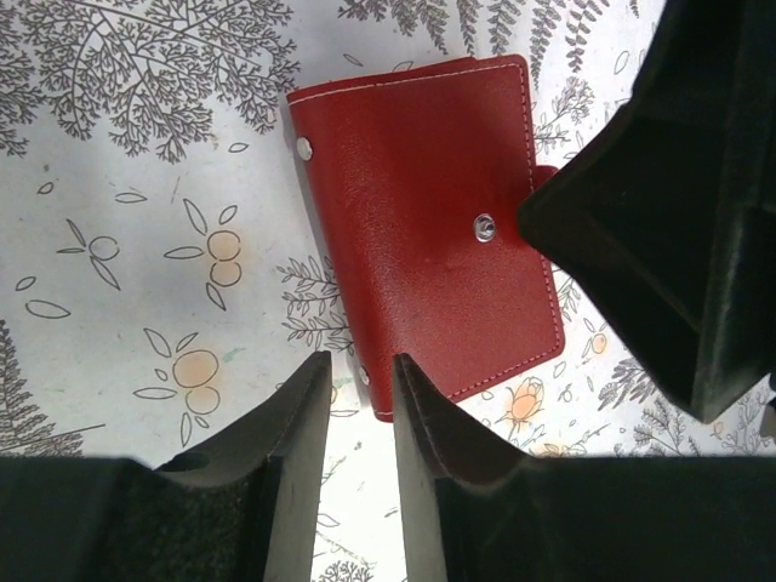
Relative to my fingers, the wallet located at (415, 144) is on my right.
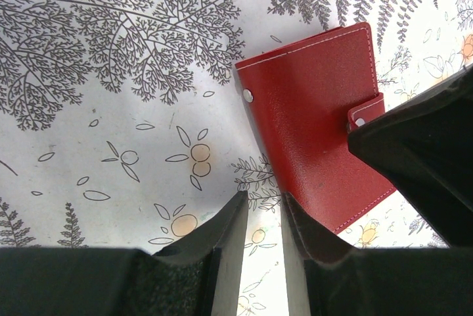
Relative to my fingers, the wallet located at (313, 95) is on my right.
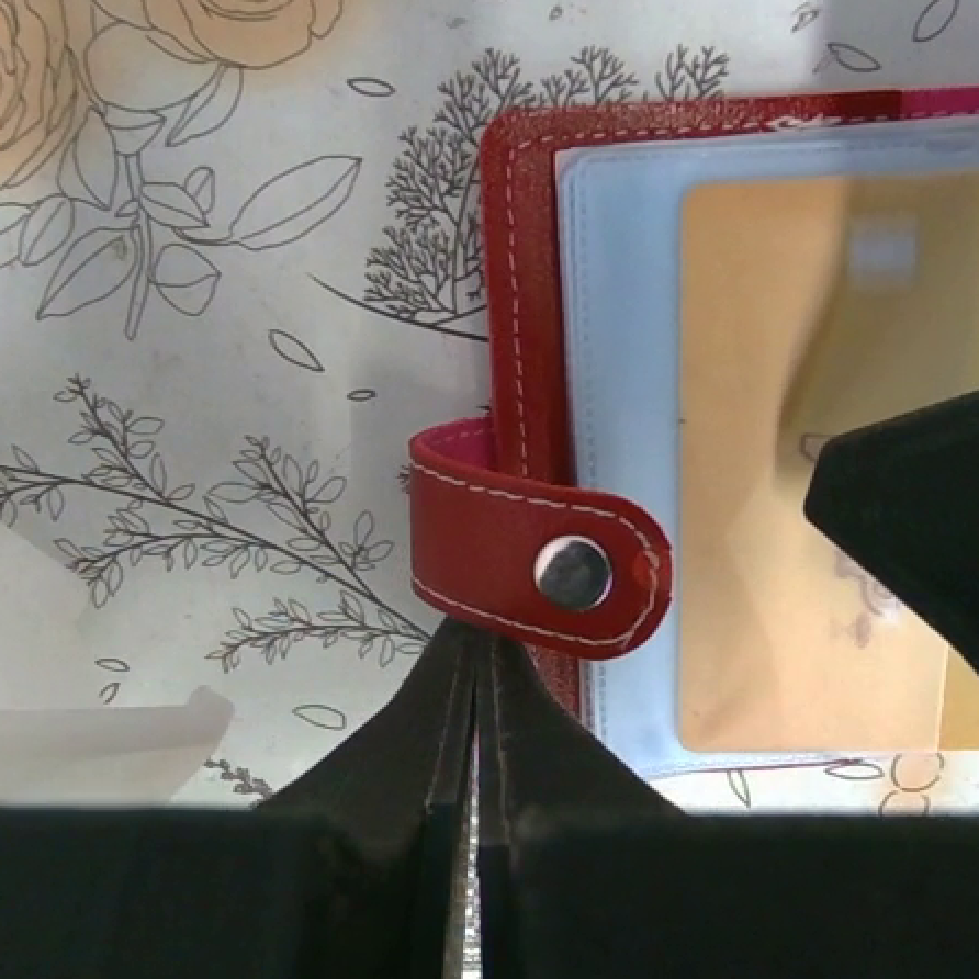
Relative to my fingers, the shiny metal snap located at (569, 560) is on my right.
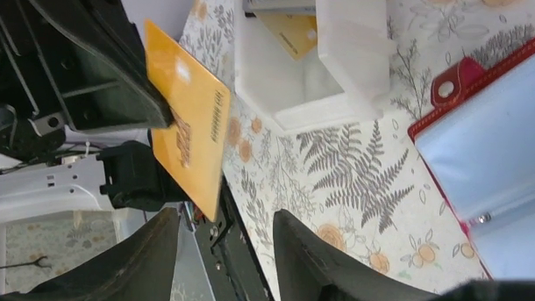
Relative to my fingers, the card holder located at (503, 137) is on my right.
